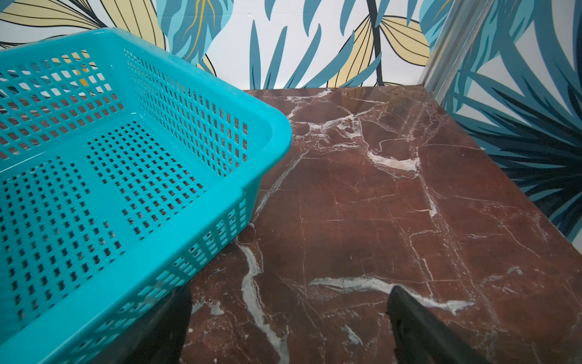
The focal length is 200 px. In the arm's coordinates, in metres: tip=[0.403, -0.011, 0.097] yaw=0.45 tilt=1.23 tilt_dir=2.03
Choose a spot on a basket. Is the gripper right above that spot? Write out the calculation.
Basket: at (140, 150)
Spot straight below the gripper: (287, 332)
Offset right in the image ≈ -0.202 m
Offset up in the image ≈ 0.187 m
Image right, in the arm's axes = (cos(yaw), sin(yaw)) = (cos(0.45), sin(0.45)) = (0.900, 0.435)
Image up, in the arm's axes = (-sin(yaw), cos(yaw)) = (-0.435, 0.900)
Move = offset right × image right + offset up × image up = -0.202 × (0.900, 0.435) + 0.187 × (-0.435, 0.900) = (-0.263, 0.080) m
New position = tip + move = (0.403, -0.011) + (-0.263, 0.080) = (0.140, 0.069) m
Length of the move = √((-0.263)² + 0.080²) = 0.275 m
Lined up (within 0.02 m)? 0.275 ≥ 0.02, so no
